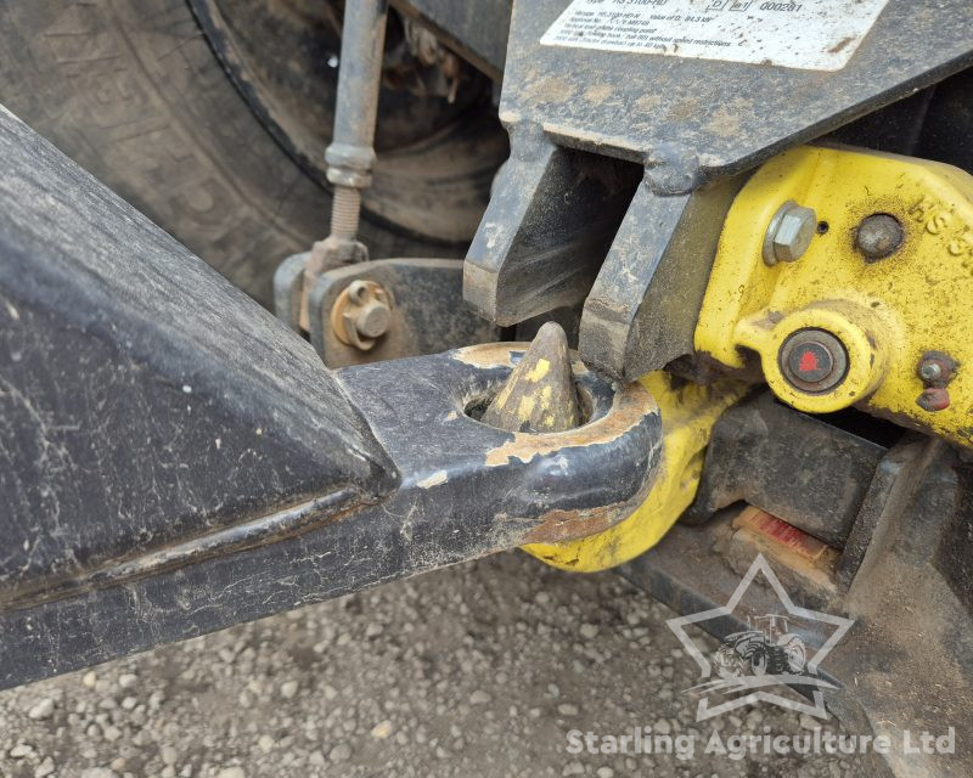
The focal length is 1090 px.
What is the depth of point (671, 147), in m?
0.507
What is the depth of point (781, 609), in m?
0.614
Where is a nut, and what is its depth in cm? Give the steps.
Location: (361, 314)
Edges: (353, 345), (371, 281)
Size in the image = √((371 - 353)² + (345 - 281)²) = 66 px
Real size ≈ 4.2 cm
Distance = focal length × real size / size in the image = 1090 × 4.2 / 66 = 69.4 cm
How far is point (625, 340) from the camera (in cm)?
50.9
